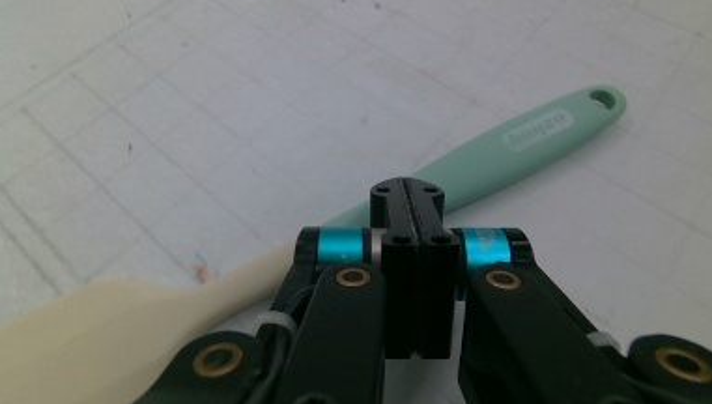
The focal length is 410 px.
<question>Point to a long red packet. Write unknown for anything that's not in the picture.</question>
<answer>unknown</answer>
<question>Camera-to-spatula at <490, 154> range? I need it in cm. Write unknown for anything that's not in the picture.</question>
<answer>about 11.9 cm</answer>
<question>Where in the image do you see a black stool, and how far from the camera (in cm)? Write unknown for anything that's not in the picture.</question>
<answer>unknown</answer>
